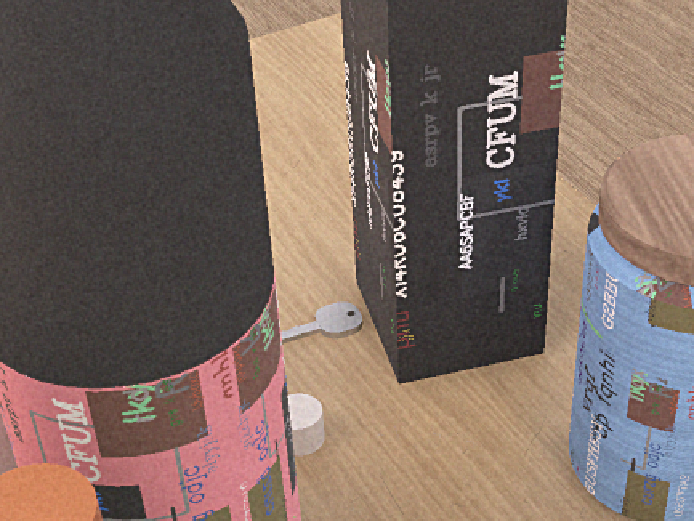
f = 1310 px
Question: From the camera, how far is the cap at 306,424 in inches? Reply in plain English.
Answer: The camera sees the cap at 306,424 at a depth of 21.0 inches.

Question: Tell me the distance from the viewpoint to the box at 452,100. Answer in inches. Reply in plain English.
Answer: From where the picture was taken, the box at 452,100 is about 19.3 inches away.

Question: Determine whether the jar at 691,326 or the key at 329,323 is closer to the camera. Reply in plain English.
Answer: Weighing the jar at 691,326 against the key at 329,323 for camera distance, the nearer is the jar.

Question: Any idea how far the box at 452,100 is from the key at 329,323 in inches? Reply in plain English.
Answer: Measured point to point, the box at 452,100 and the key at 329,323 are 5.9 inches apart.

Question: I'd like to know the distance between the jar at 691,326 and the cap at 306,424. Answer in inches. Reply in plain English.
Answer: A straight line from the jar at 691,326 to the cap at 306,424 would be 6.7 inches long.

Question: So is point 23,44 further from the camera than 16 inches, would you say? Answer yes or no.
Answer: no

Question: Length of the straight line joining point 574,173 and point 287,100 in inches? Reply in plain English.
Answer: Between point 574,173 and point 287,100, the distance is 51.2 inches.

